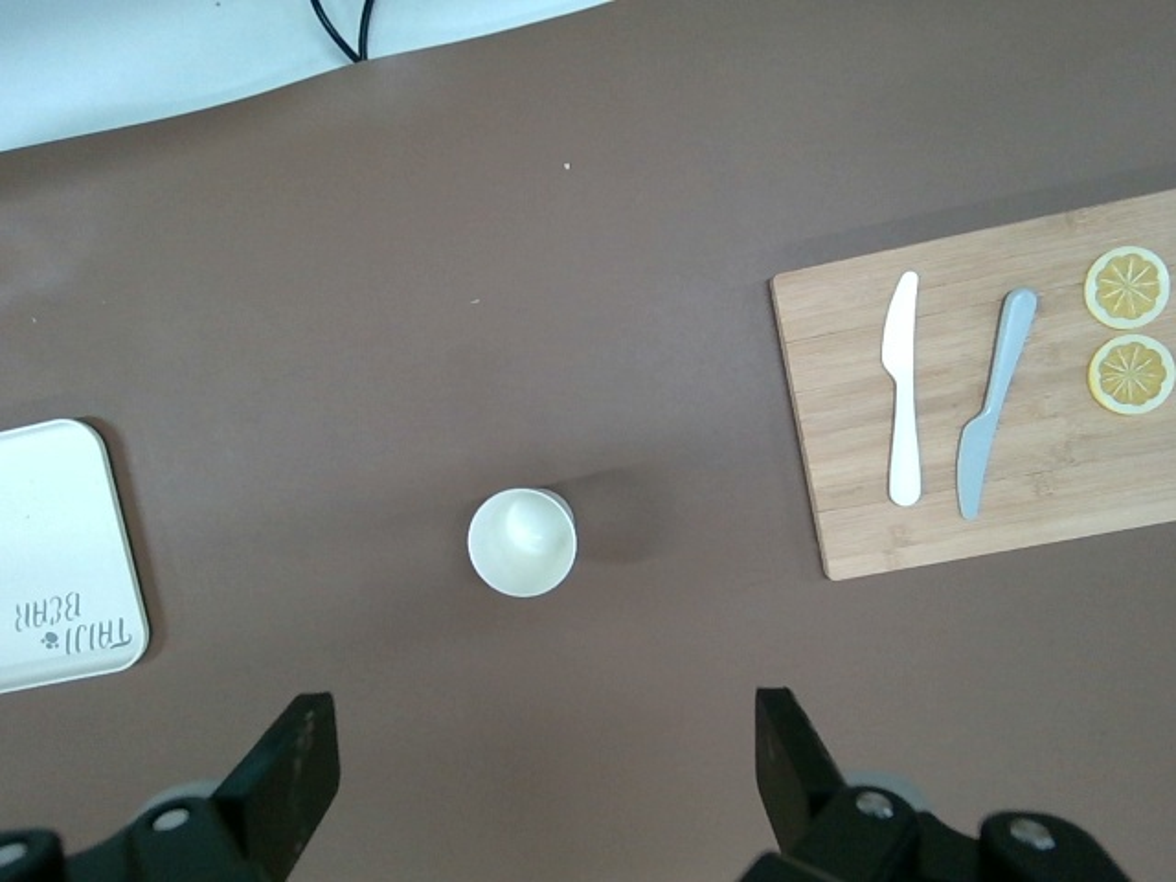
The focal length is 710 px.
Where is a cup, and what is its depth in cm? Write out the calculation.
Pixel: (524, 528)
Opposite edges: (521, 489), (521, 596)
Span in the image = 596 − 489 = 107 px
Real span ≈ 8.3 cm
Depth = focal length × real span / span in the image = 710 × 8.3 / 107 = 55.1 cm
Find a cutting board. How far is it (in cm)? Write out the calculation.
Pixel: (1075, 469)
Opposite edges: (971, 233), (1031, 543)
Span in the image = √((1031 − 971)² + (543 − 233)²) = 316 px
Real span ≈ 23.6 cm
Depth = focal length × real span / span in the image = 710 × 23.6 / 316 = 53.0 cm
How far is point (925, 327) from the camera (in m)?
0.525
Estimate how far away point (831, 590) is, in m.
0.559
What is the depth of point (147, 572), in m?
0.608
